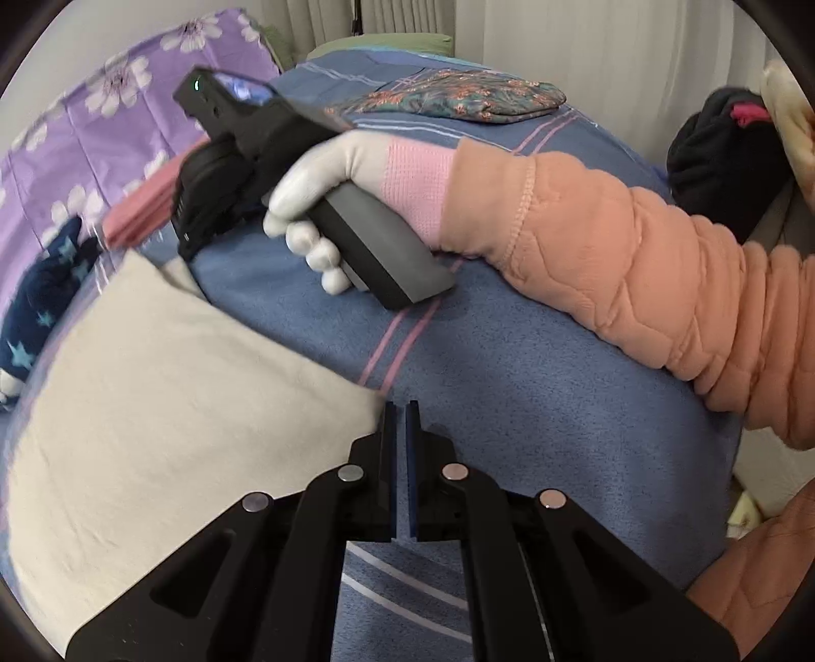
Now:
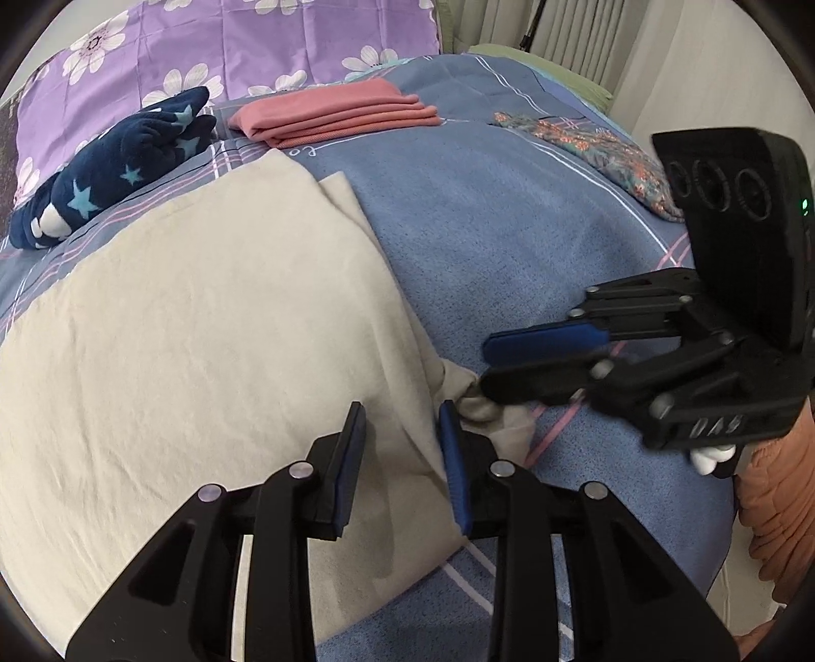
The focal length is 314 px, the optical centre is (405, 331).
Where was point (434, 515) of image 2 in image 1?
hidden
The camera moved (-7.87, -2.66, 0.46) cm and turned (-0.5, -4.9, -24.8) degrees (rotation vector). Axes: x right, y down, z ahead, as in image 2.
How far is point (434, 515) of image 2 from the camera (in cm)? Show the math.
Same point in image 1: hidden, so can't triangulate
Depth by eye ≈ 11.1 cm
